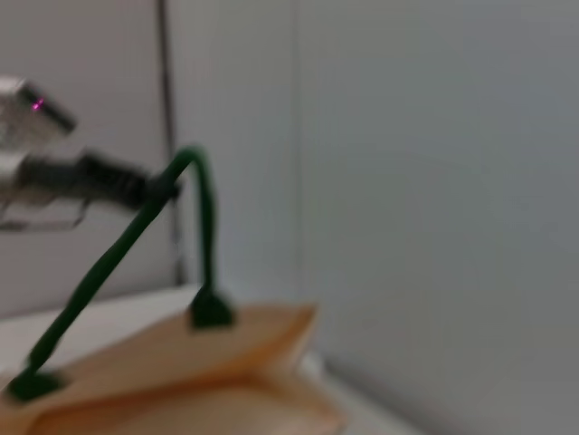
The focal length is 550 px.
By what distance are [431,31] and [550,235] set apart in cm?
20.3

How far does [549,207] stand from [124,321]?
650mm

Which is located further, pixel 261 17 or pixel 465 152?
pixel 261 17

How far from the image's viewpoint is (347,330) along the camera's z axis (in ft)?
2.135

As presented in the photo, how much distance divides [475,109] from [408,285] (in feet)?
0.625

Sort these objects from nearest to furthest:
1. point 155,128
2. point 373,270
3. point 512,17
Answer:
1. point 512,17
2. point 373,270
3. point 155,128

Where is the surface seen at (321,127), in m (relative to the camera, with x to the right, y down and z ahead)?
(0.030, -0.106, 0.634)

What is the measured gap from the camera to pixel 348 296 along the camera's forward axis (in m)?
0.640

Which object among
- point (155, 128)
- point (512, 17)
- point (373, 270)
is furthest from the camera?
point (155, 128)

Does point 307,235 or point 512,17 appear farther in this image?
point 307,235

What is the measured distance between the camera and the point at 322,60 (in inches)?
24.25

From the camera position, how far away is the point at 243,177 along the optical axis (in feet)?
2.620

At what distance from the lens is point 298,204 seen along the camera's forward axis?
69.3 centimetres

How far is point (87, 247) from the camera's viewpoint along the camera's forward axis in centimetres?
93.4

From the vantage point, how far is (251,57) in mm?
735

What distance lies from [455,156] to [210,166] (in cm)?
48.6

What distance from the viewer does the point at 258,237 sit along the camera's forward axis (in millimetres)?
790

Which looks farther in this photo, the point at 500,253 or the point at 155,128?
the point at 155,128

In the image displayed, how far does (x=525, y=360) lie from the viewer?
45.9 cm

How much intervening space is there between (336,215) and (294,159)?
100 millimetres

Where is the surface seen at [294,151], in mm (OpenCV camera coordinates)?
(-1, -84, 686)

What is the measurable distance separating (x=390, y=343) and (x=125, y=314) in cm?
47.4

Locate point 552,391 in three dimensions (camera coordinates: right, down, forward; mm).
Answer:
(206, 139, 443)
